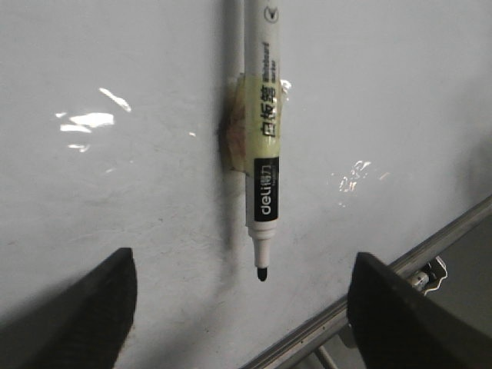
from the fingertips, is the marker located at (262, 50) under 200 mm away -> Yes
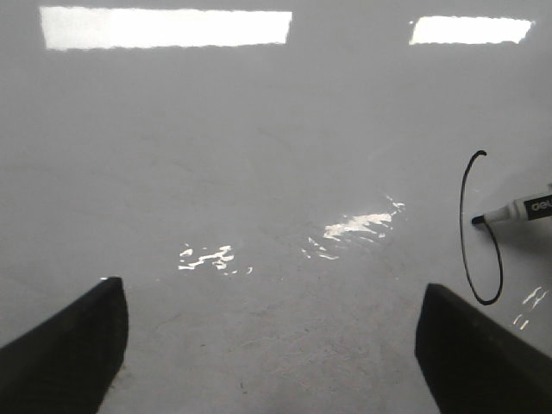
from the fingertips, is the marker under 300 mm away -> Yes
